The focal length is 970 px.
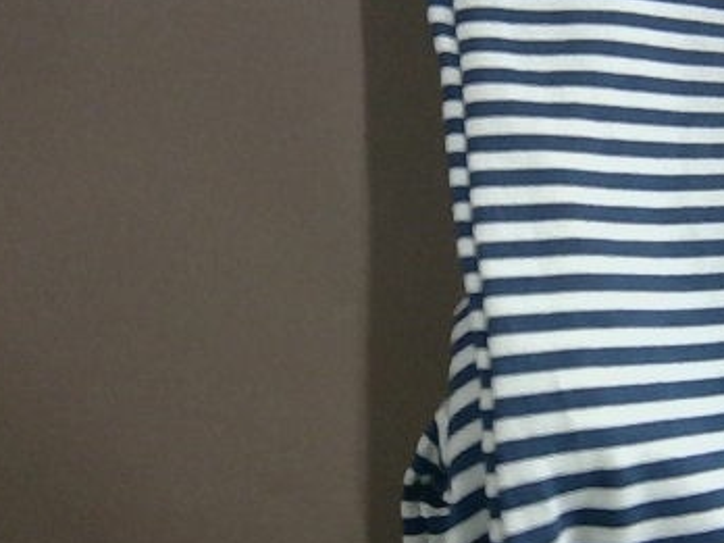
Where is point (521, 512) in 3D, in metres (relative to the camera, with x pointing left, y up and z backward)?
(-0.027, -0.042, -0.164)

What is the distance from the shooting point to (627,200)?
0.19m

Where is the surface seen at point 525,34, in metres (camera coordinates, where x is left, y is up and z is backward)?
(-0.033, 0.048, -0.196)

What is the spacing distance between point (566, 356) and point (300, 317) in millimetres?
51

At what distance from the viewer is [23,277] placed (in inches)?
7.41

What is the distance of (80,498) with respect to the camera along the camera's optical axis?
180 millimetres

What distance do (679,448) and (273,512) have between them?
0.08 m

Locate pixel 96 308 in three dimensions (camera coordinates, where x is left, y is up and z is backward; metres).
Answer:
(0.049, -0.007, -0.187)

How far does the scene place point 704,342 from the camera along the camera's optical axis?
0.18 m

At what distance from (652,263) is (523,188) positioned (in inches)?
1.20

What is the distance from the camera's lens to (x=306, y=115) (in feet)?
0.64

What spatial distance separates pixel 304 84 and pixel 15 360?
0.248 feet

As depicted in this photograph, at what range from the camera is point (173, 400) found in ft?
0.60

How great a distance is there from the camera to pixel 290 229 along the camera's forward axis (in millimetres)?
191

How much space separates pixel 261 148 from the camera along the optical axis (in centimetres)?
19.4

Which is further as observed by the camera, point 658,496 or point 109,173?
point 109,173

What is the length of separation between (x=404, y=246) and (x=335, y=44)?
0.04m

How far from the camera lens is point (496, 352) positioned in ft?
0.56

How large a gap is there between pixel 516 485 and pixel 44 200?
0.10 m
